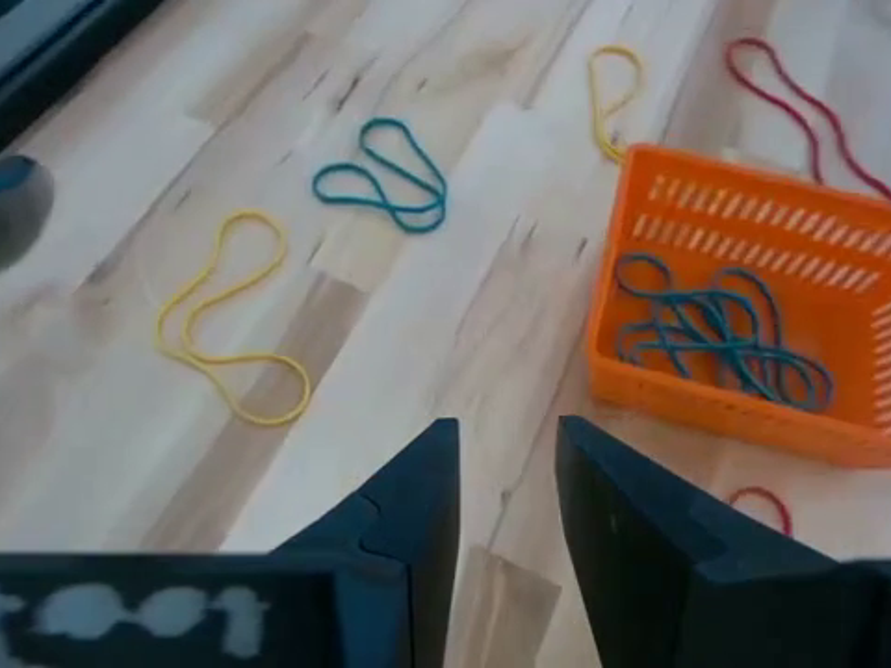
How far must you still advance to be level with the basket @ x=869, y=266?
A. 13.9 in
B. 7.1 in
B.
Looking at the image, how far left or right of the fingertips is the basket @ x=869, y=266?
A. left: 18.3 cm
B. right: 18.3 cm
B.
